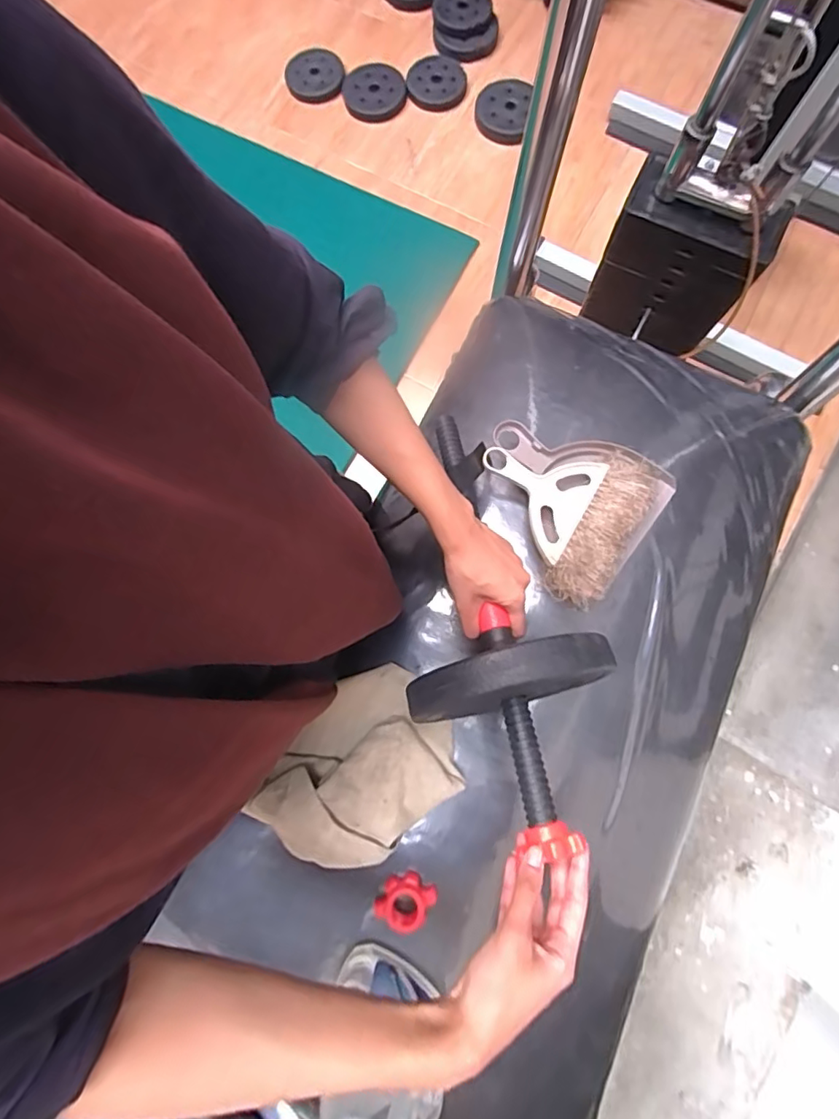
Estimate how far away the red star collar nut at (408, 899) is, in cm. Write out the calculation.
Edge pixels: (420, 875), (389, 929)
Real span: about 5.4 cm
Apparent span = sqrt((420 - 389)^2 + (929 - 875)^2) = 62 px
Focal length: about 540 px
Depth = focal length * real span / apparent span = 540 * 5.4 / 62 = 47.0 cm
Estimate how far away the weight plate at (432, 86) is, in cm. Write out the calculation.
Edge pixels: (405, 83), (467, 83)
Real span: about 17.7 cm
Apparent span = 467 - 405 = 62 px
Depth = focal length * real span / apparent span = 540 * 17.7 / 62 = 154.2 cm
